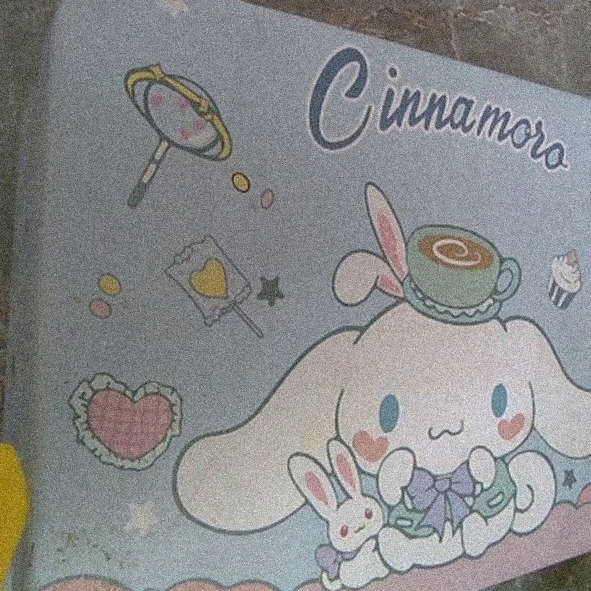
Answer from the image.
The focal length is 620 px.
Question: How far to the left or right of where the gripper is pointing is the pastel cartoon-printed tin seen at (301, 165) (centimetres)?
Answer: Left by 0.7 cm

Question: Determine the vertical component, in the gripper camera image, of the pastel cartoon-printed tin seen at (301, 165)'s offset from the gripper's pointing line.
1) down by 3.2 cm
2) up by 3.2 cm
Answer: 2

